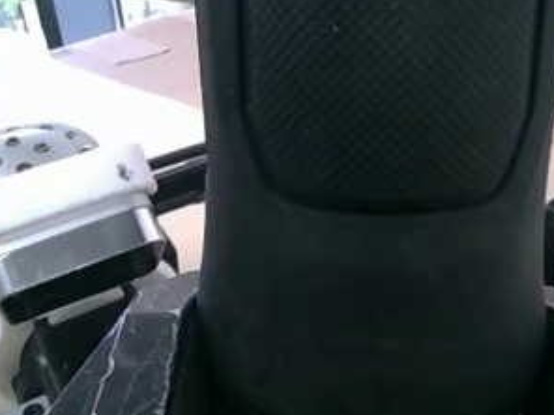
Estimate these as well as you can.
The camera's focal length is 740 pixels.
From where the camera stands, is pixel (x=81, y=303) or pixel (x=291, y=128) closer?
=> Of pixel (x=81, y=303) and pixel (x=291, y=128), the camera is closer to pixel (x=291, y=128).
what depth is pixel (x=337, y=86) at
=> Pixel (x=337, y=86) is at a depth of 6.1 centimetres.
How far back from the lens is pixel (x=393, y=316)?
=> Pixel (x=393, y=316) sits 6.7 centimetres from the camera.
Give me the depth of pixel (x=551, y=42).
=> Pixel (x=551, y=42) has a depth from the camera of 6.3 centimetres.
